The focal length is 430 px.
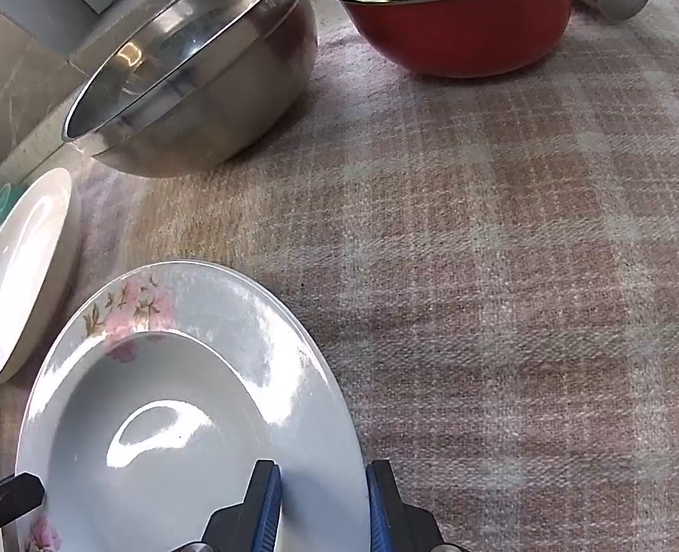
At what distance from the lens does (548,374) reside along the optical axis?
0.12 metres

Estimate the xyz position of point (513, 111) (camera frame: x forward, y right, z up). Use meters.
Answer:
(0.162, 0.072, 0.073)

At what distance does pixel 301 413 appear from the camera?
11.7 cm

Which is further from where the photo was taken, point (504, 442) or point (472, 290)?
point (472, 290)

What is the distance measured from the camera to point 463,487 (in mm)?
113

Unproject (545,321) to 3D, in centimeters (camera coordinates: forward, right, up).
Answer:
(12.3, 6.5, -1.2)

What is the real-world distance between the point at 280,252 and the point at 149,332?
64 mm

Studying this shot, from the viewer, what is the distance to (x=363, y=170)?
0.18 m

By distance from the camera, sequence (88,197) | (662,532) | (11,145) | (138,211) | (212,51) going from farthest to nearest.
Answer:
(11,145) > (88,197) > (138,211) > (212,51) > (662,532)

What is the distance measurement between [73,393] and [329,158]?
0.546 feet

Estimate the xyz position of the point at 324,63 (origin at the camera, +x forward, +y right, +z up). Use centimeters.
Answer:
(22.8, -0.7, 12.5)

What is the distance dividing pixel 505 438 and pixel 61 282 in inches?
10.03

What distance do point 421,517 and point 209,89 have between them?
0.16m

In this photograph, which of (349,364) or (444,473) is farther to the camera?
(349,364)

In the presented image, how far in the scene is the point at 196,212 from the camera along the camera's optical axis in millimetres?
212

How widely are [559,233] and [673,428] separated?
7.4cm

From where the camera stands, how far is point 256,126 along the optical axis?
185 mm

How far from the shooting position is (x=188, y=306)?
6.16 inches

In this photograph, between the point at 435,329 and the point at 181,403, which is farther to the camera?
the point at 181,403

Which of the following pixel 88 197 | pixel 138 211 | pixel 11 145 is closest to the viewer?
pixel 138 211

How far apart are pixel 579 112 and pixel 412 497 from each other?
16.2 centimetres

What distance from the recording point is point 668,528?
0.269 ft

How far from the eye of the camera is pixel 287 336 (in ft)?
0.42
